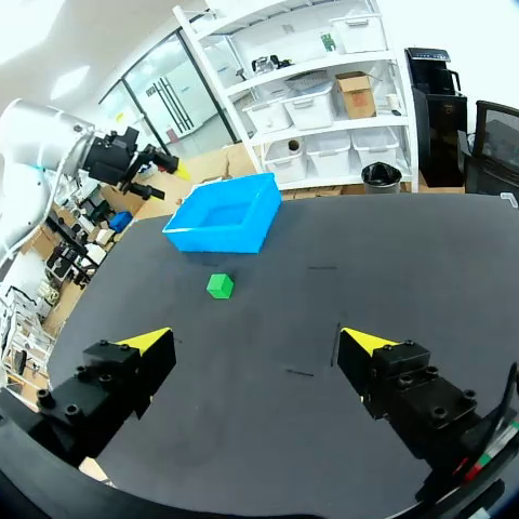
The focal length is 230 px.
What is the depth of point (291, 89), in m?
1.328
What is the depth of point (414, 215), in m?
0.331
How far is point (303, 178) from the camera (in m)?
1.586
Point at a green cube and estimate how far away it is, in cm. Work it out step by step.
Pixel: (220, 283)
Endpoints: (207, 285), (234, 285)
Apparent size = 234 - 207 = 27 px
Physical size: about 4.5 cm
Depth = focal length * physical size / apparent size = 230 * 4.5 / 27 = 38.3 cm
